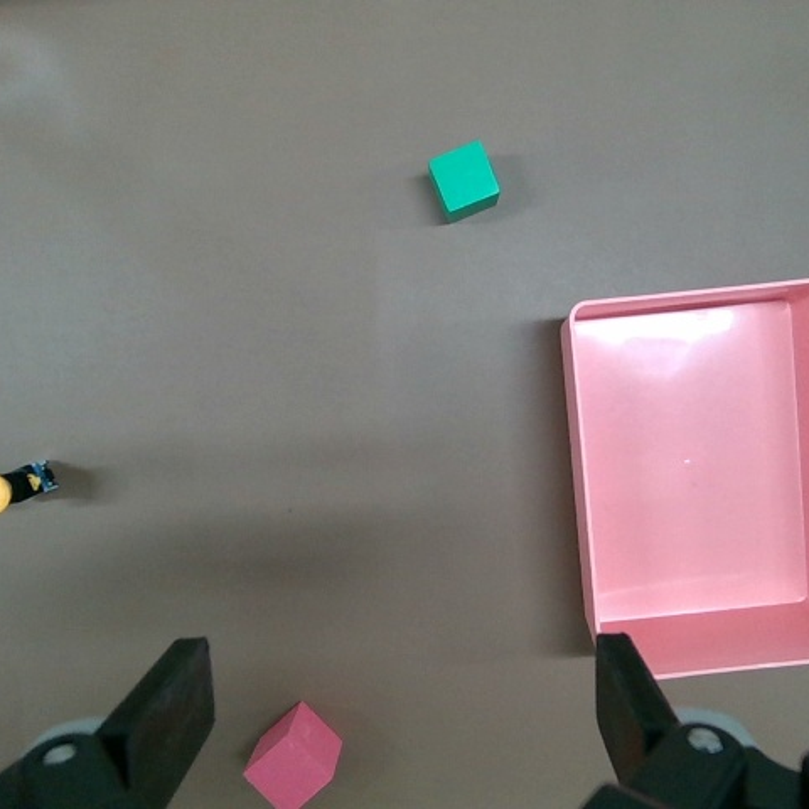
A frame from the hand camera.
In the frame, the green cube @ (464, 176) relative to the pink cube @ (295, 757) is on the right.
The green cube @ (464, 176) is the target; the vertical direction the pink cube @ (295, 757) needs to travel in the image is up.
